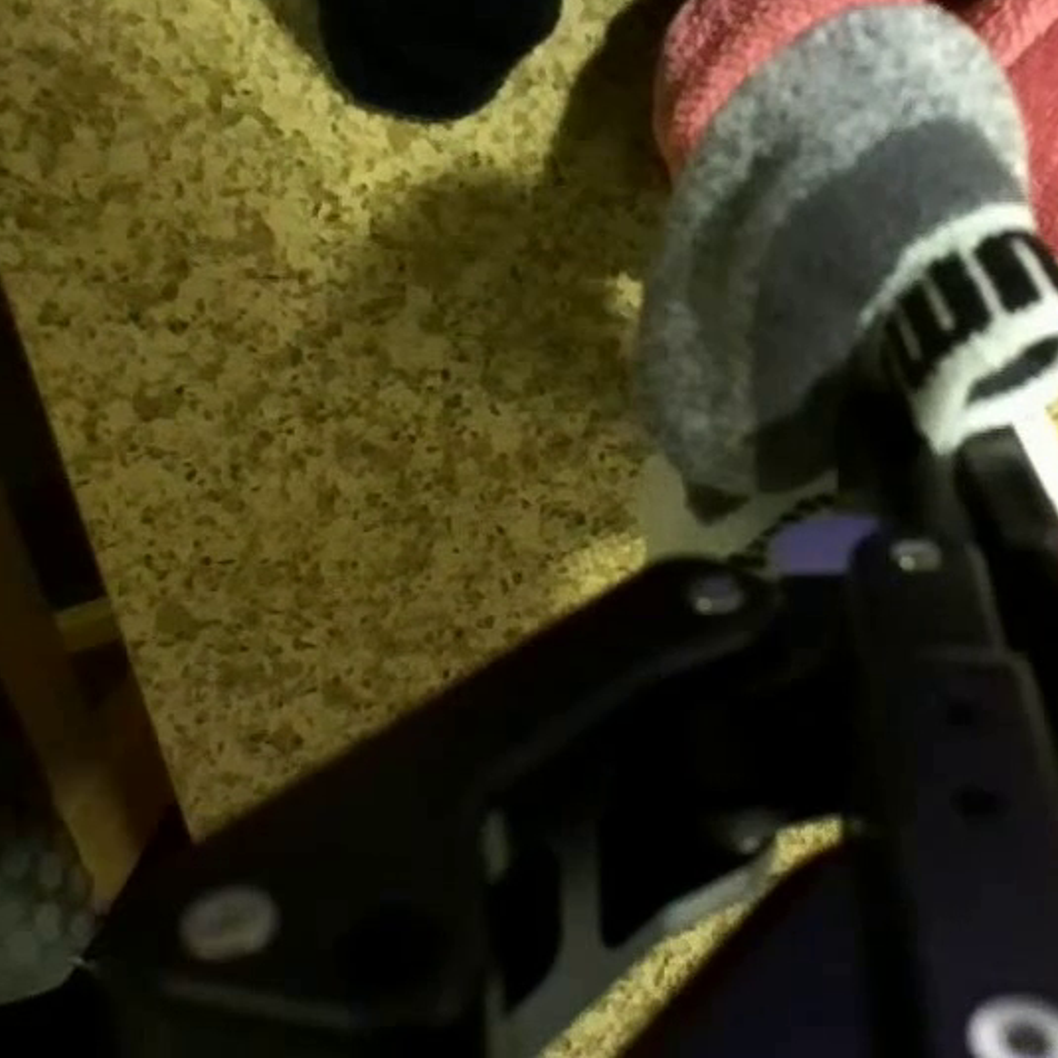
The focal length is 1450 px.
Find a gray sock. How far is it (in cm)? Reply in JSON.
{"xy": [853, 240], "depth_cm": 15.7}
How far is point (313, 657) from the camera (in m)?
0.345
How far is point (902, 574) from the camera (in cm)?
12.4
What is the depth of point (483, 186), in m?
0.323
